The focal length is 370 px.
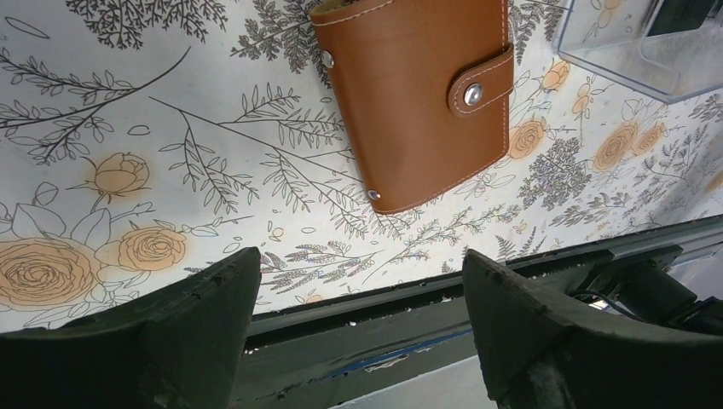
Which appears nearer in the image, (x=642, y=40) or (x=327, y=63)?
(x=327, y=63)

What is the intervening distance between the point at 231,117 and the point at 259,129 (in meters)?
0.012

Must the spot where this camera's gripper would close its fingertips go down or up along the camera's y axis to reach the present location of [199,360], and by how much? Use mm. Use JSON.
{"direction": "down", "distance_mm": 21}

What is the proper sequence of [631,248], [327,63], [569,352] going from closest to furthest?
[569,352], [327,63], [631,248]

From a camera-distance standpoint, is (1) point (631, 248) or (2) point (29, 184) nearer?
(2) point (29, 184)

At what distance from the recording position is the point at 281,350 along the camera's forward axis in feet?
0.822

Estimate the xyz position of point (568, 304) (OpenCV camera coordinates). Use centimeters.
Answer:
(4.9, 2.3, 8.8)

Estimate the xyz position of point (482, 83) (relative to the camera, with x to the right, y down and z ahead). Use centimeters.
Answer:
(5.2, -5.4, 15.9)

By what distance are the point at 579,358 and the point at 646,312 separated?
48.0 cm

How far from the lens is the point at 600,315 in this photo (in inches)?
3.20

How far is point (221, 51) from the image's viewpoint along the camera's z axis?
12.7cm

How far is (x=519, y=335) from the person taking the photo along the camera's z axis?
0.093 m

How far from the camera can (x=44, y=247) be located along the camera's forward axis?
142 mm

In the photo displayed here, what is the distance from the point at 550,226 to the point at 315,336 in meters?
0.214

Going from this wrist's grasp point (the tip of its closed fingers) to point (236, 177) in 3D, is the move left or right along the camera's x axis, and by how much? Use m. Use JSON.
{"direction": "left", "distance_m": 0.053}

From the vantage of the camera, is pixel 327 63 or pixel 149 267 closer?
pixel 327 63

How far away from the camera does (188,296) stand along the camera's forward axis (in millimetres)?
91

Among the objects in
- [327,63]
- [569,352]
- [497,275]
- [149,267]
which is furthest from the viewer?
[149,267]

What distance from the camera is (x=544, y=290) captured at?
0.098 meters

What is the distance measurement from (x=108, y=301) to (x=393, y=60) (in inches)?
6.57

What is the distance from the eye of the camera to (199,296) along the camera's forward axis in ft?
0.312

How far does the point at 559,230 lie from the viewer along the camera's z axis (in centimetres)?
32.4

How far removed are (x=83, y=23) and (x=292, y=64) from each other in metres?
0.065

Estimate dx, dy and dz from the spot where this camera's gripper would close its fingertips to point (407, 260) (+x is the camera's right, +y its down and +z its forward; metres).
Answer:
(0.032, 0.017, 0.102)

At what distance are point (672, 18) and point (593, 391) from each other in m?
0.254

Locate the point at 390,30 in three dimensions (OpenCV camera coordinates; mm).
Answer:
(10, -63, 130)

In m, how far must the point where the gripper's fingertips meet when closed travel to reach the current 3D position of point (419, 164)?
0.056
